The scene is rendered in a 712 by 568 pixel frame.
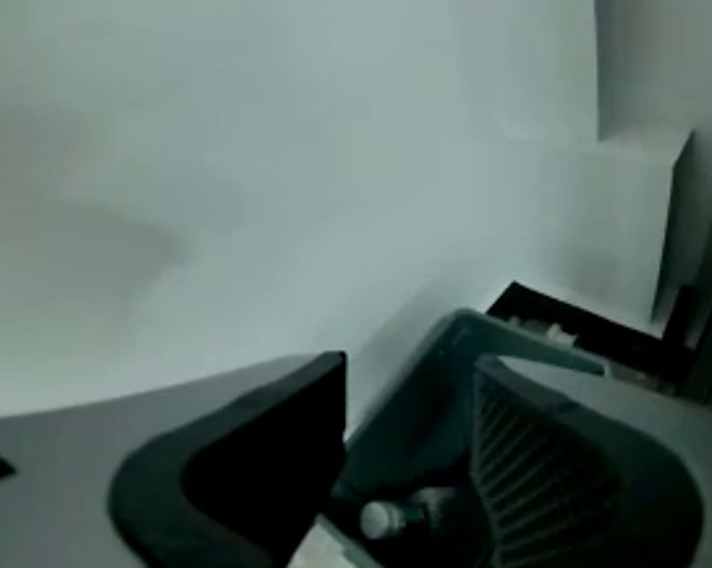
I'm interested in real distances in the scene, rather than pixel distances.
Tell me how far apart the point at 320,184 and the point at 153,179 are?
0.156m

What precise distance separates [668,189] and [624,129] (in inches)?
4.21

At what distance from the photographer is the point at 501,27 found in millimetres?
406

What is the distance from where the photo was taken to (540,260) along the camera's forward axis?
0.622 meters

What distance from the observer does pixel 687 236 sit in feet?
1.550

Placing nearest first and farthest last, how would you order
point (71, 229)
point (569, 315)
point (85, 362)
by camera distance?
point (71, 229), point (85, 362), point (569, 315)

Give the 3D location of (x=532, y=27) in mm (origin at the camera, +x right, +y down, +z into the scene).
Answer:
(213, -304, 378)

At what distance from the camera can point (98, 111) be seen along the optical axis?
241 mm

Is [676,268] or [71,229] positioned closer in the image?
[71,229]

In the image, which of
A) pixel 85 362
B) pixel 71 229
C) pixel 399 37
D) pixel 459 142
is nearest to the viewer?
pixel 71 229

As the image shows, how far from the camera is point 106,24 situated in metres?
0.216

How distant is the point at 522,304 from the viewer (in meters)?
0.706

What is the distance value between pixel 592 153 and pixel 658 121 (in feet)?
0.358

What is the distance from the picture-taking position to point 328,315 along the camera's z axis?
0.461 meters

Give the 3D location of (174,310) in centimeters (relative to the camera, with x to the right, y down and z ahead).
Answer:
(-15.7, 2.7, 34.4)

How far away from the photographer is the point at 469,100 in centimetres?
46.6

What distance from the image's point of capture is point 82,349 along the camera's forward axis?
12.07 inches

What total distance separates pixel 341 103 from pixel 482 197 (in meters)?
0.295

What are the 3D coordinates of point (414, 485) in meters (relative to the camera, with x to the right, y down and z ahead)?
(0.065, 0.248, 0.481)

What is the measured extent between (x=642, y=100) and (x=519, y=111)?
0.560 ft

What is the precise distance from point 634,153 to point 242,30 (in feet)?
1.492

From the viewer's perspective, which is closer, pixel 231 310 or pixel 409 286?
pixel 231 310
